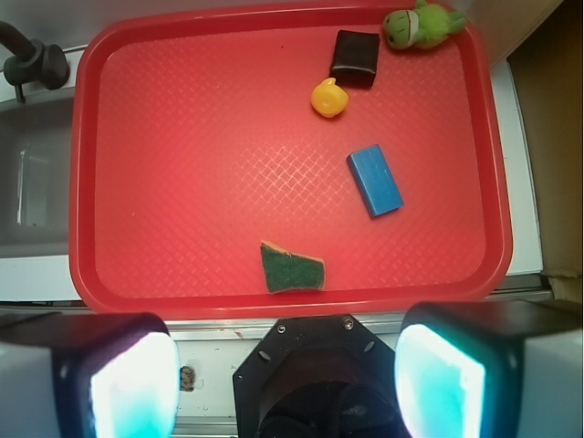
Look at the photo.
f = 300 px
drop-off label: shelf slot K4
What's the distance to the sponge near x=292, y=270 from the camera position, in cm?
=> 26.3 centimeters
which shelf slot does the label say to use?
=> slot K4
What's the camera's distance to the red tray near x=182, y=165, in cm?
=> 29.8 centimeters
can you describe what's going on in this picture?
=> a red tray with a textured surface holds a few small things: a green plush toy, a dark block, a little yellow toy, a blue block and a green sponge piece. there's part of a grey sink with a faucet on the left, and the gripper shows along the bottom with bright glowing areas on both sides.
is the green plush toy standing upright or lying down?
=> it's lying down on its side.
